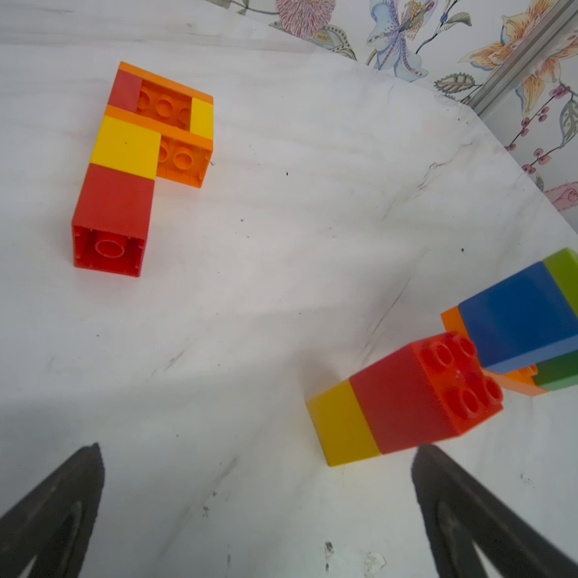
Is the red lego brick at column 425, row 392 rightward of where the gripper currently is?

Yes

How far must I translate sideways so my jaws align with the blue brick at column 525, row 328? (in metres) Roughly is fine. Use signs: + is right.

+0.10

In its own camera frame, must the tool tip rise or drop to point straight at the blue brick at column 525, row 328?

up

How far to go forward till I'm level with the yellow brick at column 348, row 444? (in metres) Roughly is fine.

0.04

